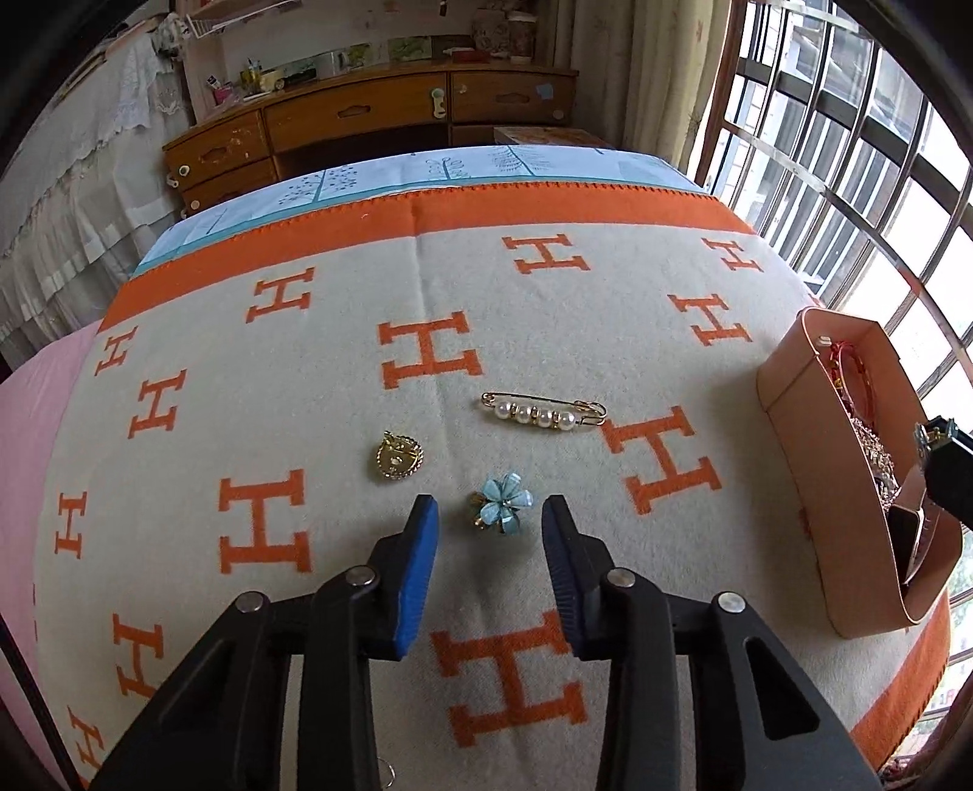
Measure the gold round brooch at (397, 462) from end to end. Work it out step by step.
Physical size ≈ 1.9 cm
Endpoints: (391, 480), (406, 436)
Apparent size = √((406 − 391)² + (480 − 436)²) = 46 px
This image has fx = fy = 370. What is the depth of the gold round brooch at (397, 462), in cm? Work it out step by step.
Depth = focal length × physical size / apparent size = 370 × 1.9 / 46 = 15.3 cm
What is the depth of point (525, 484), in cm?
14.2
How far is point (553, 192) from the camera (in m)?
0.277
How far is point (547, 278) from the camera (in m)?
0.208
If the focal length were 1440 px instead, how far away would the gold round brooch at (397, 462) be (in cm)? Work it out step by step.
Depth = focal length × physical size / apparent size = 1440 × 1.9 / 46 = 59.5 cm
